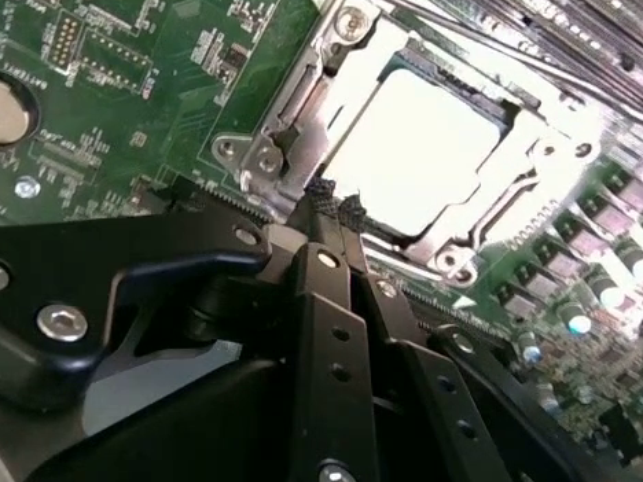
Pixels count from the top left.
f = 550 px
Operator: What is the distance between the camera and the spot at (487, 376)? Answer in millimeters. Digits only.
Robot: 111
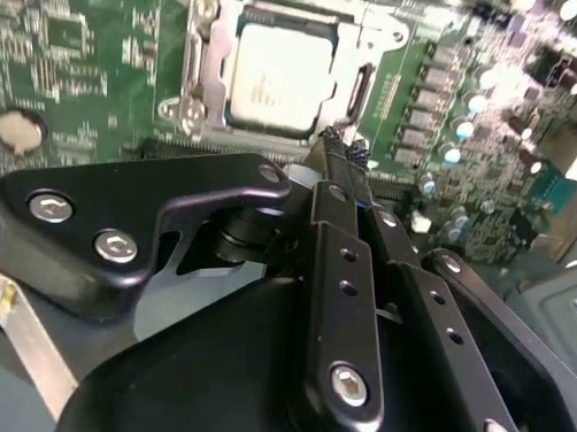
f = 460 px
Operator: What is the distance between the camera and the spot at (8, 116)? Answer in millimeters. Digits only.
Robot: 207
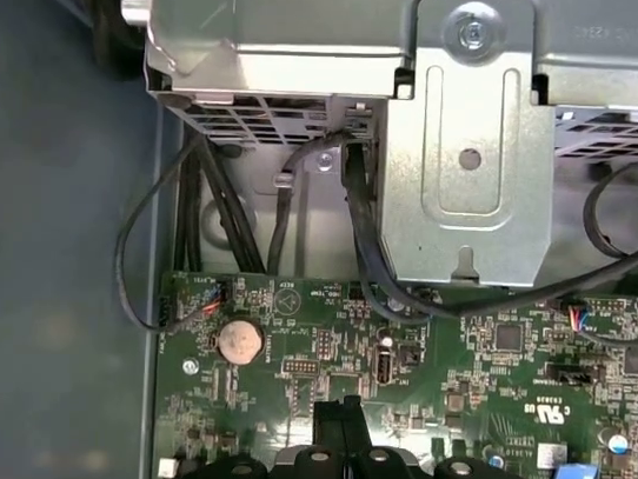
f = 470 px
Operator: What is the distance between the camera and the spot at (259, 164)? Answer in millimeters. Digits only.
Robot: 236
